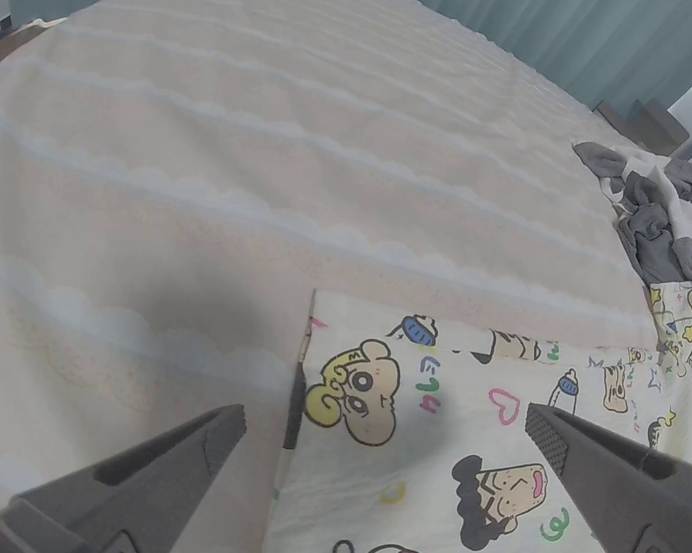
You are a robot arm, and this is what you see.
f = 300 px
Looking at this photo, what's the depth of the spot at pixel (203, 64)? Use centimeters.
I'd say 20.3 centimeters.
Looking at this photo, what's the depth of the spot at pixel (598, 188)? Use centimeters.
I'd say 36.3 centimeters.
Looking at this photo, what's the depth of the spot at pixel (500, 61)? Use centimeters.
I'd say 56.1 centimeters.
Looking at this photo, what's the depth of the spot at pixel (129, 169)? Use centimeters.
I'd say 14.0 centimeters.
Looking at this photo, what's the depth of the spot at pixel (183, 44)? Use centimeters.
I'd say 21.1 centimeters.
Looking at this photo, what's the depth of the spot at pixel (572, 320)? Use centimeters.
I'd say 18.6 centimeters.
